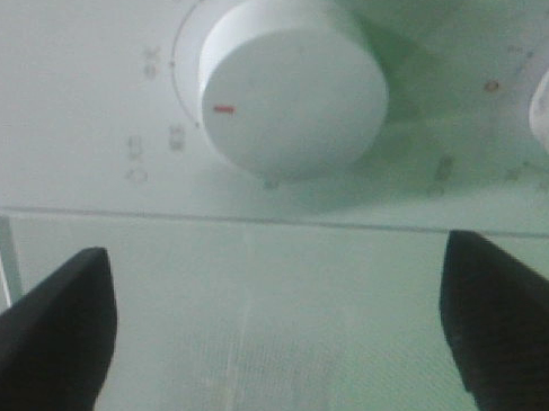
(1) What's the lateral misalignment of the red-marked knob located at column 291, row 85 relative to the jaws? I need it in cm.
Solution: Right 0.5 centimetres
(2) Is the red-marked knob located at column 291, row 85 higher or lower than the gripper's aim point in the wrist camera, and by what distance? I need it in cm.
Solution: Up 4.3 centimetres
(3) Looking at this photo, what's the depth of the red-marked knob located at column 291, row 85? I need it in cm.
Solution: About 10.5 centimetres
